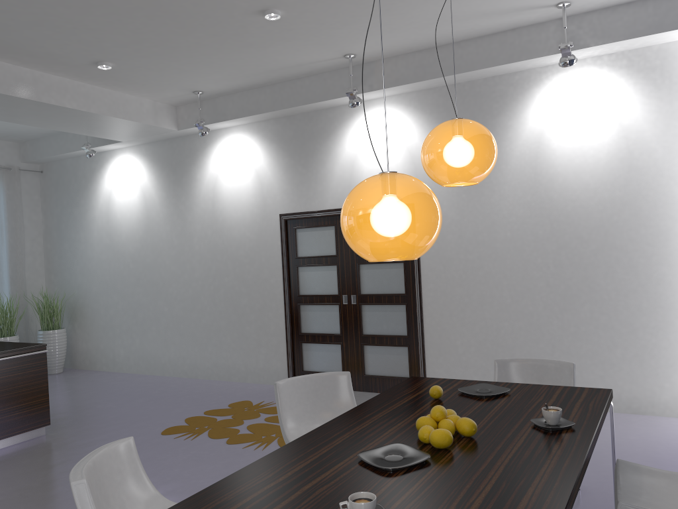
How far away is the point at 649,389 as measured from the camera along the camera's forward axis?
5129 millimetres

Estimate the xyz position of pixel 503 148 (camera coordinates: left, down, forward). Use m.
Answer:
(-1.60, -1.02, 5.69)

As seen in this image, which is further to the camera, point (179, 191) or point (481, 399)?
point (179, 191)

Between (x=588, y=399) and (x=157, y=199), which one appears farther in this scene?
(x=157, y=199)

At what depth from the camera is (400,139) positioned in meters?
6.22

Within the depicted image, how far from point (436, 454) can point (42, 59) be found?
5191mm

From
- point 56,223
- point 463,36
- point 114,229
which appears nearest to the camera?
point 463,36

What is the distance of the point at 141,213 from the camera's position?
26.8ft

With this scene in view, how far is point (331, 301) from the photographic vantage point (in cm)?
672

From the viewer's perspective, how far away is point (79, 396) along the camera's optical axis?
7063mm

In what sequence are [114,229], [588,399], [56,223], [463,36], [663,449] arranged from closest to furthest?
[588,399] → [663,449] → [463,36] → [114,229] → [56,223]

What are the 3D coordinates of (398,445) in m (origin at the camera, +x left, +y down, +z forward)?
(-0.23, 0.75, 2.30)

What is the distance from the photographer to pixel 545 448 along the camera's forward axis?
2228mm

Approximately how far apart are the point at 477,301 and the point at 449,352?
0.62 meters

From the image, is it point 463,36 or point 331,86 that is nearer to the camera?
point 463,36

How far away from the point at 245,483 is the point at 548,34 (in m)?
4.69

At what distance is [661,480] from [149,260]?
6.90 metres

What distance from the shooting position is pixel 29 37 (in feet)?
16.1

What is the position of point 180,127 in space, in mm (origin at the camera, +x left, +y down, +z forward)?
(1989, -1590, 7365)

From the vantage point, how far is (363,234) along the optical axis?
1946 mm

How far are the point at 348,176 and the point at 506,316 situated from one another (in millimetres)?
2270

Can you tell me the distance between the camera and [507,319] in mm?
5719

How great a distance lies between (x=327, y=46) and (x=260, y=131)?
6.19ft
